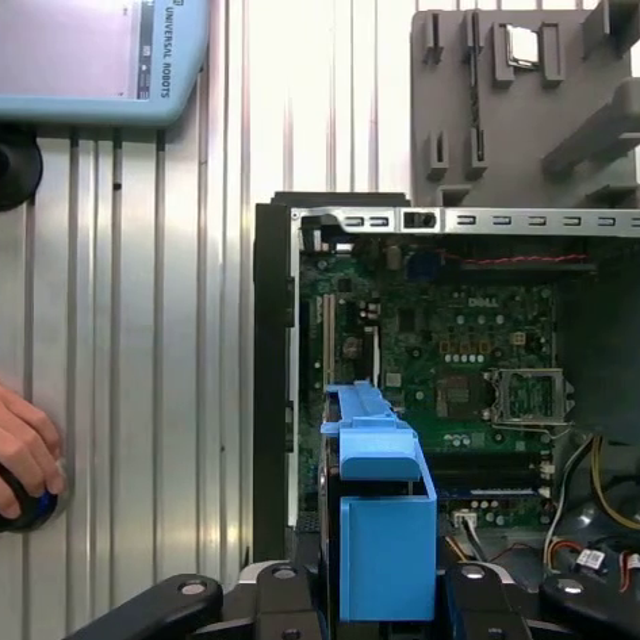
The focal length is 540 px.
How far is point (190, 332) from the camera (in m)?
0.497
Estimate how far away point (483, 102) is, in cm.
50.0
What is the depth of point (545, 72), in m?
0.493
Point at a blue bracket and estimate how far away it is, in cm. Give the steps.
Location: (386, 531)
Opposite edges: (341, 506), (436, 496)
Span in pixels = √((436 - 341)² + (506 - 496)²) = 96 px
Real span ≈ 2.1 cm
Depth = focal length · real span / span in pixels = 540 · 2.1 / 96 = 11.8 cm
